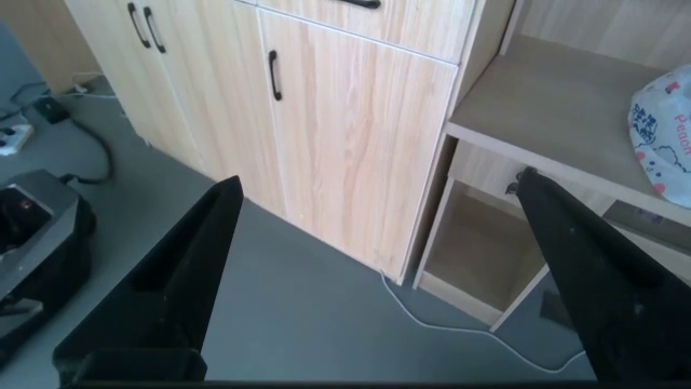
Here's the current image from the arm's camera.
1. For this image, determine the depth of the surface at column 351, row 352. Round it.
95 centimeters.
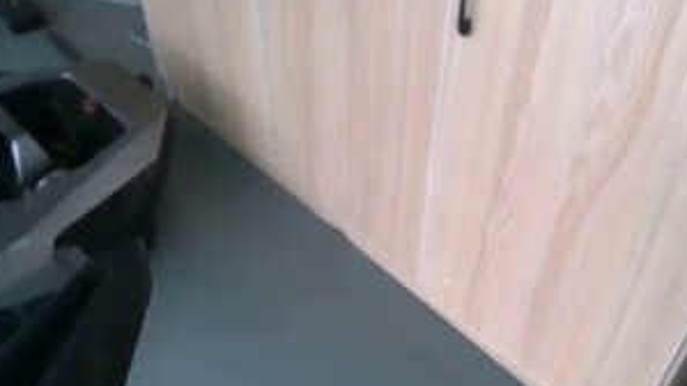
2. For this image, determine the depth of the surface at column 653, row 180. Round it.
78 centimeters.
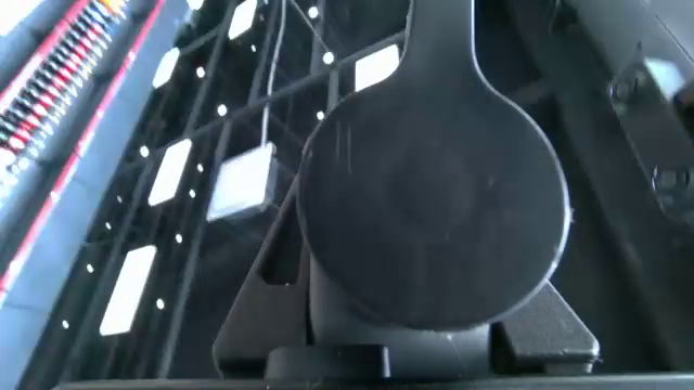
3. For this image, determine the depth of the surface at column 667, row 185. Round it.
21 centimeters.
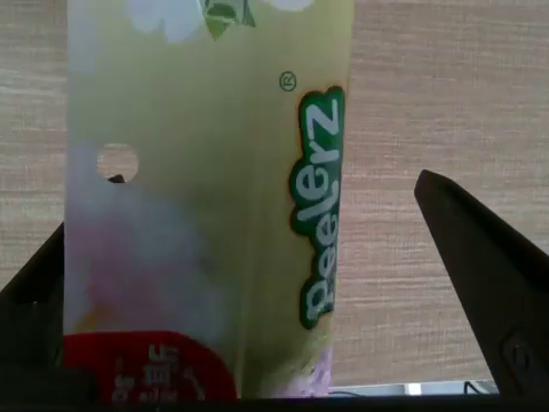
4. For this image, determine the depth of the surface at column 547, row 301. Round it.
8 centimeters.
